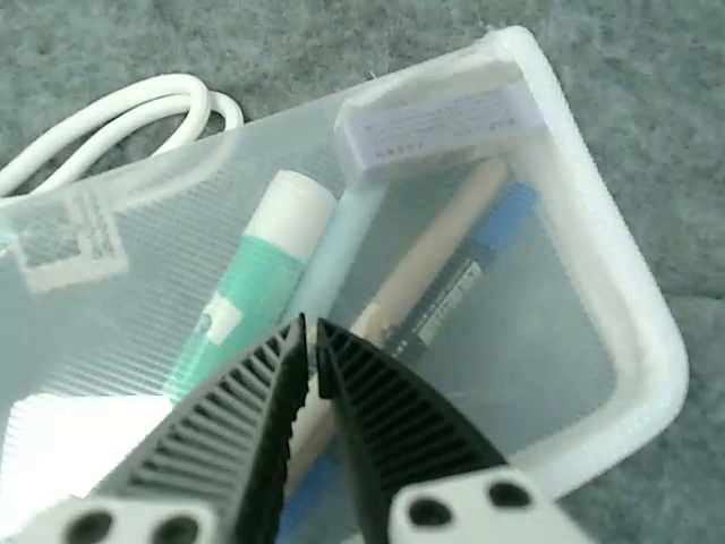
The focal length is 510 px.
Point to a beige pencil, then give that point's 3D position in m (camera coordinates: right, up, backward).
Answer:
[425,266], at (0.018, 0.002, -0.147)

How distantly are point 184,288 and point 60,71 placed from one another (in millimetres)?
77

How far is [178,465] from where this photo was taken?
0.085 meters

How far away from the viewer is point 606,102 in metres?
0.161

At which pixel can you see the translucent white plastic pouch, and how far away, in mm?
(641, 340), 145 mm

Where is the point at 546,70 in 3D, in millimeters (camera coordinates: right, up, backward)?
(58, 64, -160)

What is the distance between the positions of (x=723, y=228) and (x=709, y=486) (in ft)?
0.247

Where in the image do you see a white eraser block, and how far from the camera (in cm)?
(441, 120), 15.4 cm

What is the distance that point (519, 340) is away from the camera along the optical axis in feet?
0.477

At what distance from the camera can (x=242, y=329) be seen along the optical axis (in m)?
0.140

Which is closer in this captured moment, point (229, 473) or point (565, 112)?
point (229, 473)

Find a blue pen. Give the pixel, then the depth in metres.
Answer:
[483,255], 0.149 metres

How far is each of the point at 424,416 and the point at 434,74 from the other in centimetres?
10.8

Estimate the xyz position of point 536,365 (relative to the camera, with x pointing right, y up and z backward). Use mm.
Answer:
(49, -25, -144)

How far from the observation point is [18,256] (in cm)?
14.2

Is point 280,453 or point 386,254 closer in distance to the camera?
point 280,453

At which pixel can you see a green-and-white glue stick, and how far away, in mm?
[266,272], 142 mm

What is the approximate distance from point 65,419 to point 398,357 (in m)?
0.090

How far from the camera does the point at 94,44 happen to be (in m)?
0.155

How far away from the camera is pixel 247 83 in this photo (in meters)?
0.155

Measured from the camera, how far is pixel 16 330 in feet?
0.455

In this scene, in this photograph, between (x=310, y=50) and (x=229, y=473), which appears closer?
(x=229, y=473)
